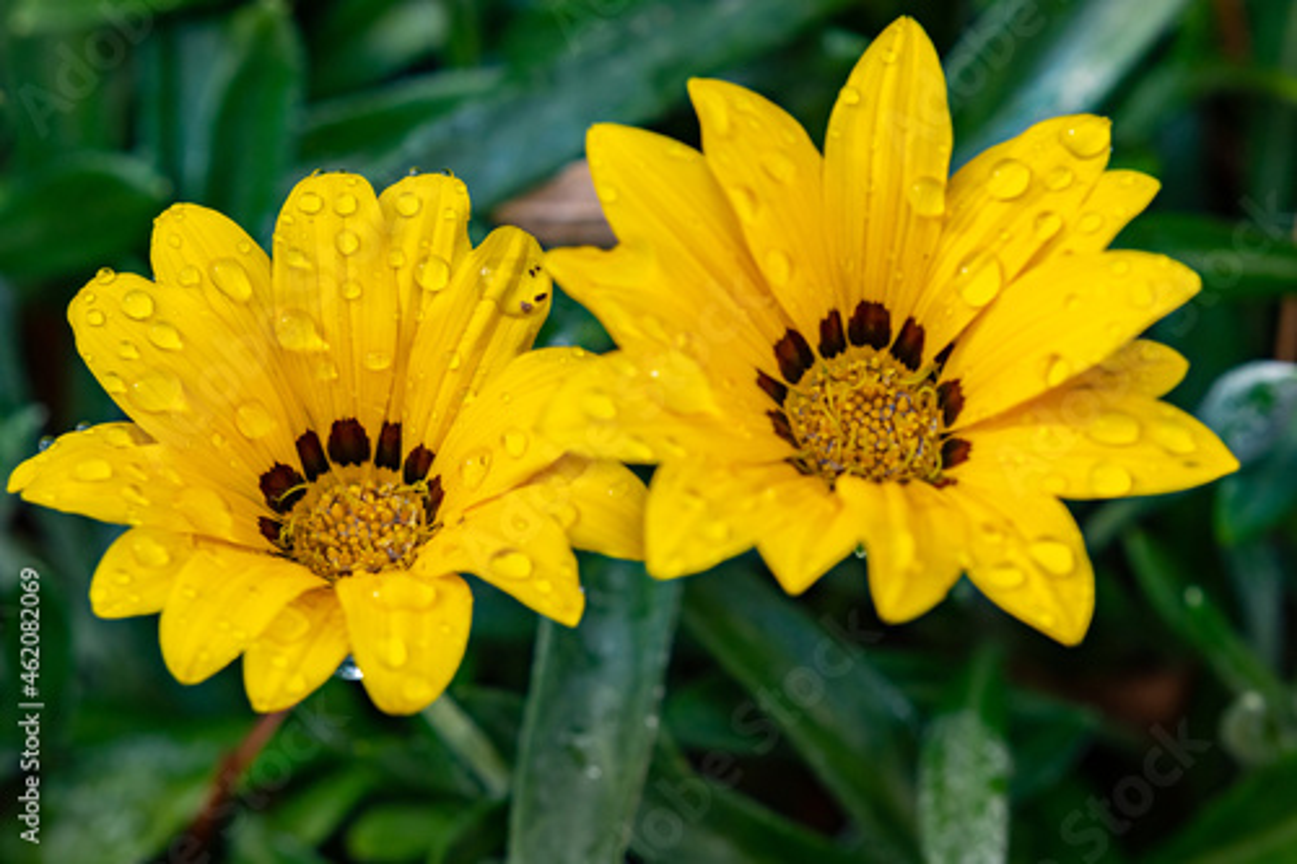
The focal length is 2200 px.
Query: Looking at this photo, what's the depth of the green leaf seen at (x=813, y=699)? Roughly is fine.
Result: 0.29 m
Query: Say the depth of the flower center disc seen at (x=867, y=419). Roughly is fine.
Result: 0.25 m
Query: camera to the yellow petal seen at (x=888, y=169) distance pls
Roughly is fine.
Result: 0.24 m
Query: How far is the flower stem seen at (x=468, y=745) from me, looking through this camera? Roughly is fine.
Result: 0.27 m
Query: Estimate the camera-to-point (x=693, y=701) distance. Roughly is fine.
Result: 0.30 m
